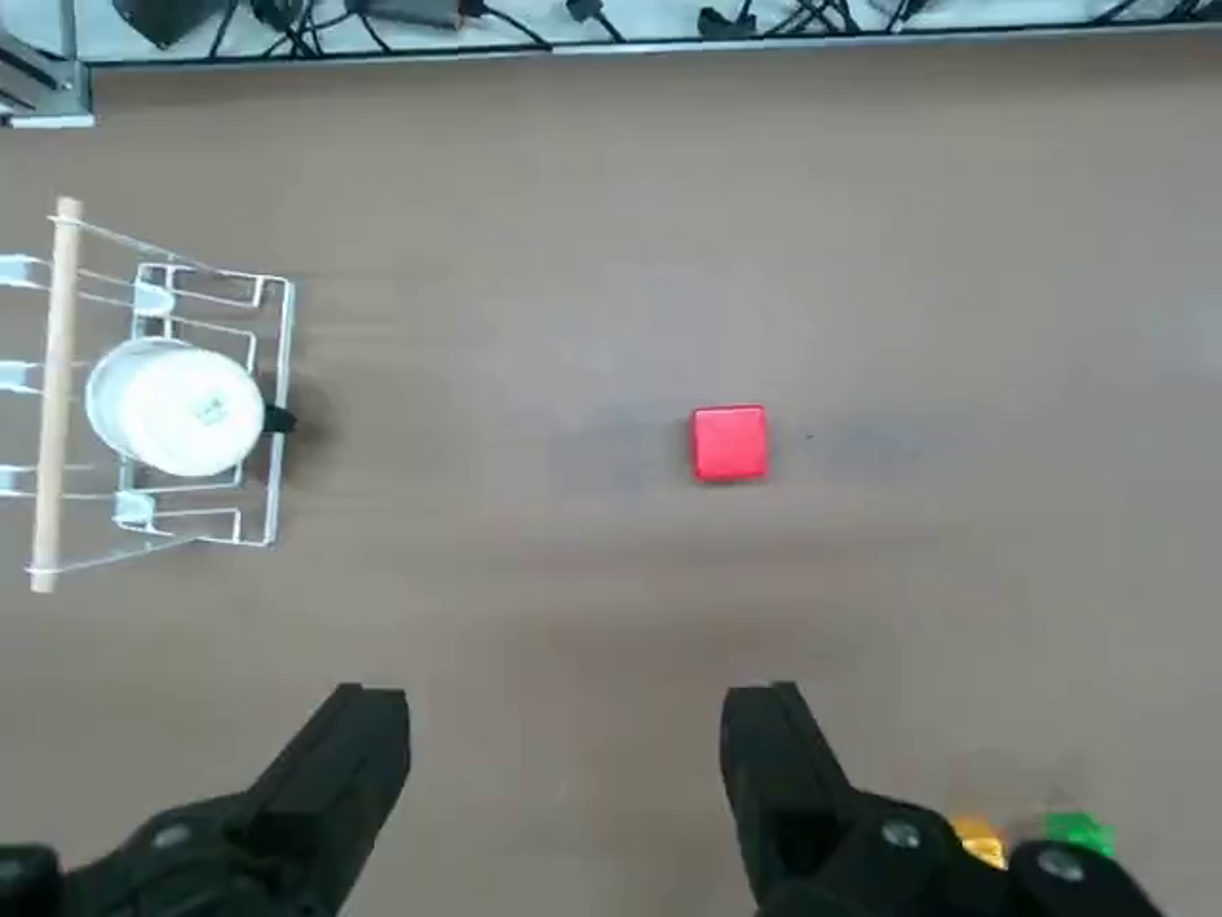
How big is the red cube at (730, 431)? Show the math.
Physical size ~ 5.2 cm
Opposite edges: (730, 405), (730, 480)
Apparent size = 480 - 405 = 75 px
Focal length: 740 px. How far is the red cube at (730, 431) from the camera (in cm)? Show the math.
Depth = focal length * physical size / apparent size = 740 * 5.2 / 75 = 51.3 cm
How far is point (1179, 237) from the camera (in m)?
0.596
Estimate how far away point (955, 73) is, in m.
0.595
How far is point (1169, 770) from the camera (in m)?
0.616
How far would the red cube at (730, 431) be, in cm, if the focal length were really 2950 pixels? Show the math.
Depth = focal length * physical size / apparent size = 2950 * 5.2 / 75 = 204.5 cm
